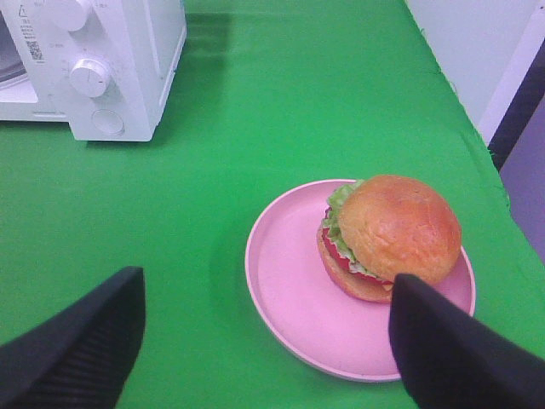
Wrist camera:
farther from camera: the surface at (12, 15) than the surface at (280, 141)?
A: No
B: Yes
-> A
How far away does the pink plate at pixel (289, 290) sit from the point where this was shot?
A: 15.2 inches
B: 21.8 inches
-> A
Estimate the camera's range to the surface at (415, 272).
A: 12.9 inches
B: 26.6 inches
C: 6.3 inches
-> A
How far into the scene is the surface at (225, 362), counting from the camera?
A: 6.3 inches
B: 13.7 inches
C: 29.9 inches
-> B
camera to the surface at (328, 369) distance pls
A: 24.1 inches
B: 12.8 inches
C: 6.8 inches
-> B
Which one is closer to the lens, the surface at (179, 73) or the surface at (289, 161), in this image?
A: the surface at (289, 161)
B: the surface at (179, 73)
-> A
